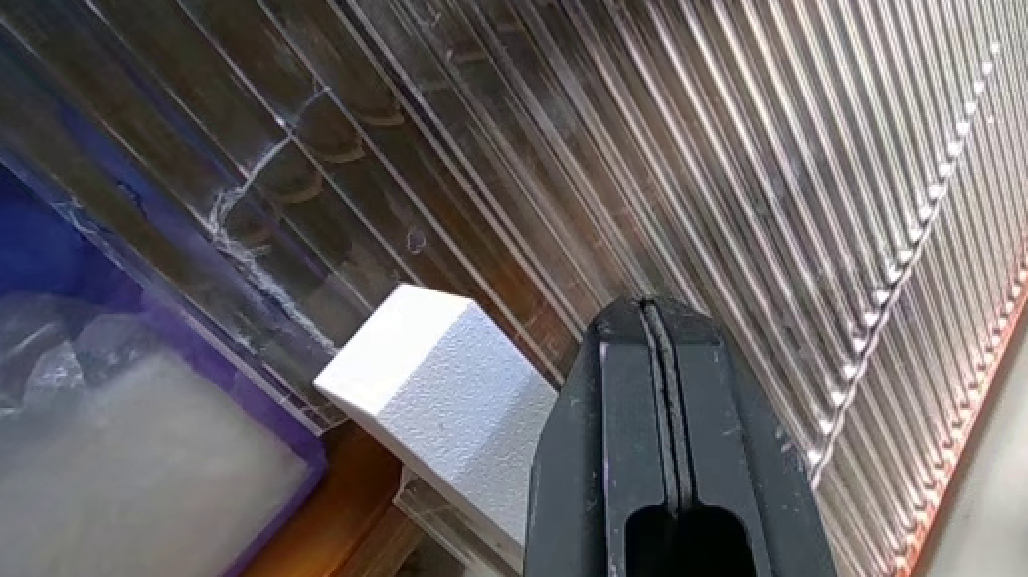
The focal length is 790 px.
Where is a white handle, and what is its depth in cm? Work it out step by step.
Position in the image: (434, 392)
Endpoints: (416, 474), (523, 359)
Span in pixels = √((523 - 416)² + (474 - 359)²) = 157 px
Physical span ≈ 1.9 cm
Distance from the camera = focal length × physical span / span in pixels = 790 × 1.9 / 157 = 9.6 cm
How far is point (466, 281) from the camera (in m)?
0.113
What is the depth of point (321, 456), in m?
0.096
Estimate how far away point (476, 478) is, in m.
0.098
